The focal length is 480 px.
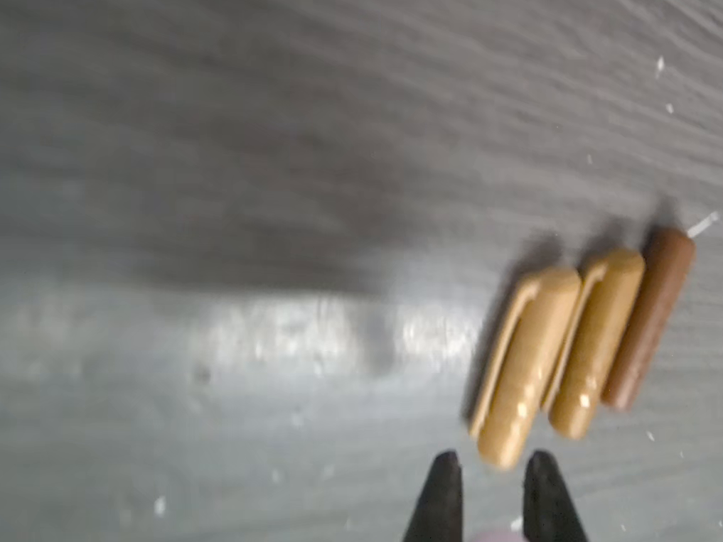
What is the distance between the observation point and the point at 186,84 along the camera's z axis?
0.09 metres

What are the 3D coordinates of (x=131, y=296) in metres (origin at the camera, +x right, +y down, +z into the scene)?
(-0.041, 0.004, 0.105)

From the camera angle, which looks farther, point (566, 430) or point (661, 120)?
point (566, 430)

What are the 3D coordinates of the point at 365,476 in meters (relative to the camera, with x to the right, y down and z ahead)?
(0.003, 0.053, 0.142)

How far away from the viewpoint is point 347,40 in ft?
0.29

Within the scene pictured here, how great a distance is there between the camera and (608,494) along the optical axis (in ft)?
0.60

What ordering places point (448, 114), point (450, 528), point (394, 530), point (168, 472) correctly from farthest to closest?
point (394, 530) > point (168, 472) > point (448, 114) > point (450, 528)

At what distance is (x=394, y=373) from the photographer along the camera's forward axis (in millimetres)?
128

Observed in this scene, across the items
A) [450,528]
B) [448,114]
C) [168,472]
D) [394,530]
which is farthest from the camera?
[394,530]

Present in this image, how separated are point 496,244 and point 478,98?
1.40 inches

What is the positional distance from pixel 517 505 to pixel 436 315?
0.09 meters

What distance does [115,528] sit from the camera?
0.13 metres

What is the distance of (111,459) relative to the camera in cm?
12.1

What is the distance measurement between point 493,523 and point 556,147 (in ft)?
0.41

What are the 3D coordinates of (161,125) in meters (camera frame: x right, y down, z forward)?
(-0.033, -0.024, 0.092)

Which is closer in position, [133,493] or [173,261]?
[173,261]

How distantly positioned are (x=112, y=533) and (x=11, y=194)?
0.07 metres

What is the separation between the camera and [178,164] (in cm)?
9.5

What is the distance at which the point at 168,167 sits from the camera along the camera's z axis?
3.75 inches

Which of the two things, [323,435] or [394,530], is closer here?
[323,435]

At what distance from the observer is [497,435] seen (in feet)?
0.44

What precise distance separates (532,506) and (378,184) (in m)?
0.07

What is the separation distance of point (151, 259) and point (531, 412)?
0.321 feet
